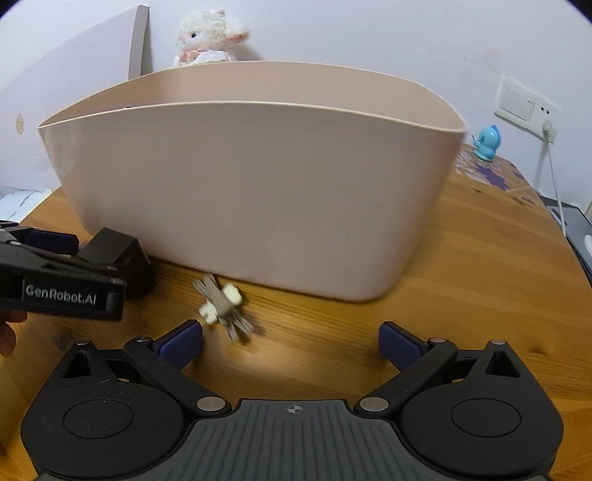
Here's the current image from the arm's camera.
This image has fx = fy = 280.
What's the camera's distance to the spot at pixel x=417, y=261 (centimetres)? Just the number. 20.1
Find the distance between the tub located at x=259, y=192 and the clip located at x=222, y=309. [centimetres] Just the number. 7.5
What is the depth value of the tub located at x=259, y=192 (centimetres)? Just the number. 11.1
Depth check: is the spot at pixel x=325, y=119 in front of the box located at x=118, y=255 from the camera's point of view? Answer yes or no. Yes.
